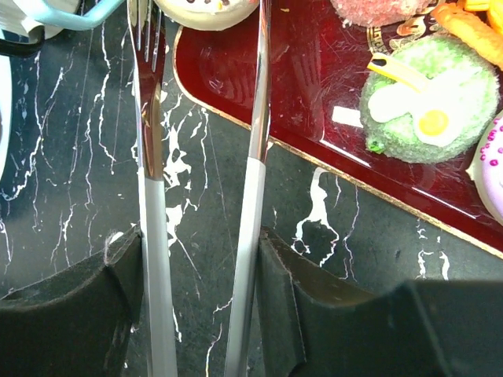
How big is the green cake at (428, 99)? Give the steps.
Actual size ≈ 5.3 cm
Opposite edges: (410, 162), (448, 36)
Size in pixels = √((448 - 410)² + (162 - 36)²) = 132 px
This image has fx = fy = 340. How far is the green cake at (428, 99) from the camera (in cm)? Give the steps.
Depth = focal length × actual size / size in pixels = 340 × 5.3 / 132 = 13.7 cm
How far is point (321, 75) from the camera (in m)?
0.181
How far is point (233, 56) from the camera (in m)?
0.203
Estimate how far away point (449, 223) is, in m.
0.153
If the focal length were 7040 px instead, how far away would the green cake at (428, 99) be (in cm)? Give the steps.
Depth = focal length × actual size / size in pixels = 7040 × 5.3 / 132 = 282.7 cm
